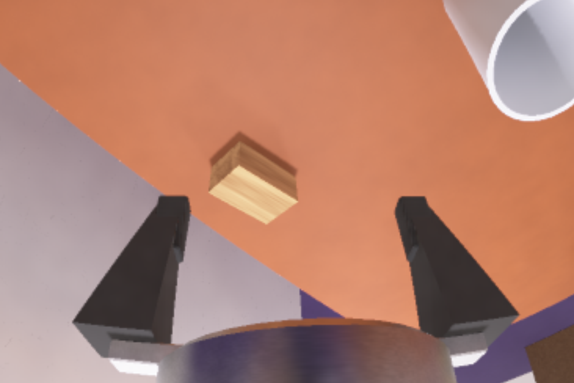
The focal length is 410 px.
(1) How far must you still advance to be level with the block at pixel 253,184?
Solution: 11.0 cm
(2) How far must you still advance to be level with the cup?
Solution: 9.8 cm
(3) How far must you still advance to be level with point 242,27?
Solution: 13.4 cm
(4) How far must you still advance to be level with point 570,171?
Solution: 14.0 cm
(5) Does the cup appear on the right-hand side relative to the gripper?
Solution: yes
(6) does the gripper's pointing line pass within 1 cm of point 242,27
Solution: no
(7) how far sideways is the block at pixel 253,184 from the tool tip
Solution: left by 1.9 cm
